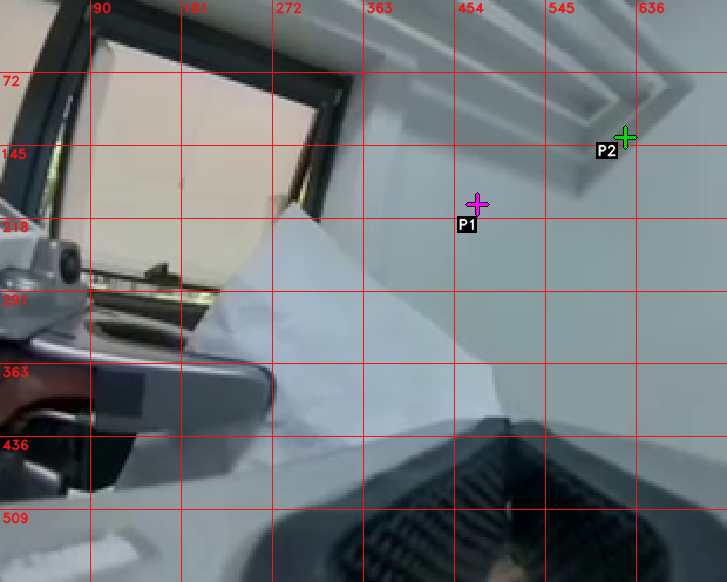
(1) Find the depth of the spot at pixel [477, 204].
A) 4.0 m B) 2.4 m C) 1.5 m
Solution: C)
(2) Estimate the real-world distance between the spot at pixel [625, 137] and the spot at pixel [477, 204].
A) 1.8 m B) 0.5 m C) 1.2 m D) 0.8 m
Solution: D)
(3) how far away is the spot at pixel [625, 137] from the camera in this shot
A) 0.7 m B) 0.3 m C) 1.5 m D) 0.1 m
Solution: C)
